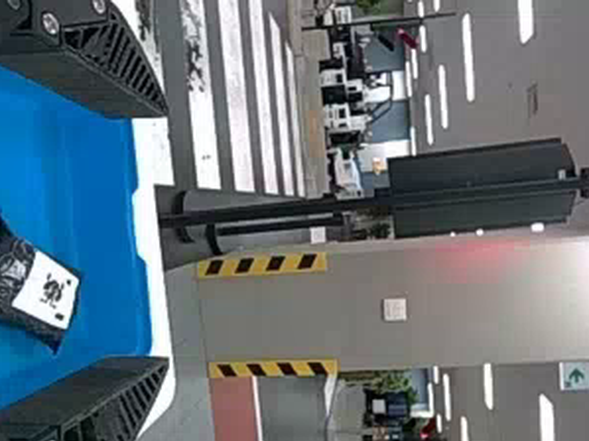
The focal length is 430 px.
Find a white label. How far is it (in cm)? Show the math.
Location: (46, 300)
Edges: (39, 317), (62, 267)
Span in pixels = sqrt((62 - 39)^2 + (317 - 267)^2) = 55 px
Physical span ≈ 5.4 cm
Distance from the camera = focal length * physical span / span in pixels = 430 * 5.4 / 55 = 42.2 cm
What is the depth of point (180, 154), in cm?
249.9
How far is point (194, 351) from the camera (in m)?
2.460
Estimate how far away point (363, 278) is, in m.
2.466
